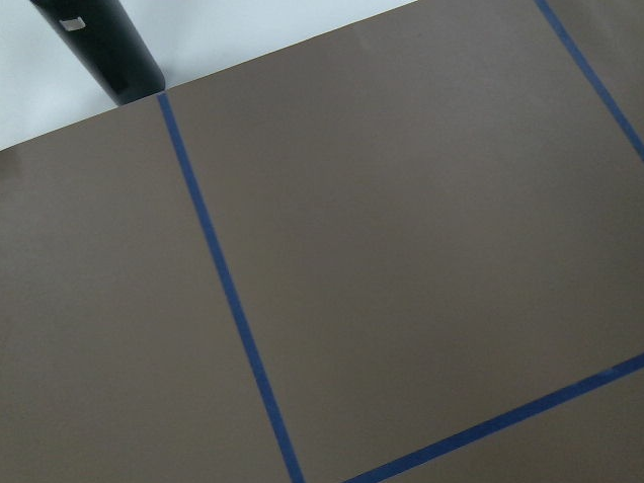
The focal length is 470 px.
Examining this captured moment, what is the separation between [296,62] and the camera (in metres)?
0.474

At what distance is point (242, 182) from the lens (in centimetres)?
44.0

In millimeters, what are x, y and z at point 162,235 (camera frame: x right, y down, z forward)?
(-145, -6, 429)

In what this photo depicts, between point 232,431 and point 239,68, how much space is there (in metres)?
0.341

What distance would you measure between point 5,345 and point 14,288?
2.00 inches

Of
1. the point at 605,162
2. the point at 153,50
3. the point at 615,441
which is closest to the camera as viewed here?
the point at 615,441

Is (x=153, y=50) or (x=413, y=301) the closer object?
(x=413, y=301)

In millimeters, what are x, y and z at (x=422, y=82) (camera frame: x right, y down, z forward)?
(98, -155, 461)

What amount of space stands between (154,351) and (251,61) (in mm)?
295

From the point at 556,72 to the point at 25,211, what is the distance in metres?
0.524

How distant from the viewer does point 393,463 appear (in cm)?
36.9

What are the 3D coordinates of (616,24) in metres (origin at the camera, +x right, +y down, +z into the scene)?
(0.295, -0.218, 0.471)

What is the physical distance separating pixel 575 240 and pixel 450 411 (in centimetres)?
18.5

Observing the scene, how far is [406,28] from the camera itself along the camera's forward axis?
0.479 metres

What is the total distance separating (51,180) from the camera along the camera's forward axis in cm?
44.9

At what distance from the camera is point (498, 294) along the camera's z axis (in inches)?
15.81

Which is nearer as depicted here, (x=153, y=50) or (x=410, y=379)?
(x=410, y=379)

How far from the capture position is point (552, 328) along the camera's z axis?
1.285ft

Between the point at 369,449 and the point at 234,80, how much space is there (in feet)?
1.188

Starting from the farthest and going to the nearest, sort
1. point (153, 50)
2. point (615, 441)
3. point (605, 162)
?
point (153, 50) → point (605, 162) → point (615, 441)

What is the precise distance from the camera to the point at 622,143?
43.5cm

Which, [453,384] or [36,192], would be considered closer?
[453,384]

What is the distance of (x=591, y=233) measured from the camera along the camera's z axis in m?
0.413
